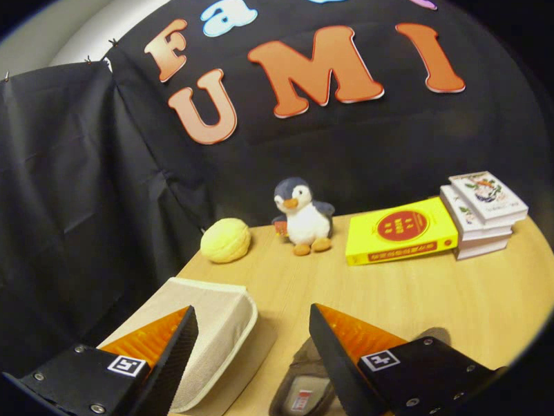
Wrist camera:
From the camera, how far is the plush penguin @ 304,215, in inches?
About 23.0 in from the camera.

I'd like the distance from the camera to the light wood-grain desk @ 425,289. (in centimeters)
32.2 cm or so.

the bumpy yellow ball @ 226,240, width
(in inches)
roughly 6.1 in

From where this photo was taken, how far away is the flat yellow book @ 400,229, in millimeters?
I'd estimate 447 mm.

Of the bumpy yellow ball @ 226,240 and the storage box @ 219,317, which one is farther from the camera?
The bumpy yellow ball is further away.

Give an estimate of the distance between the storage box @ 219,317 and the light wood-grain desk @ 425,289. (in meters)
About 0.383 m apart.

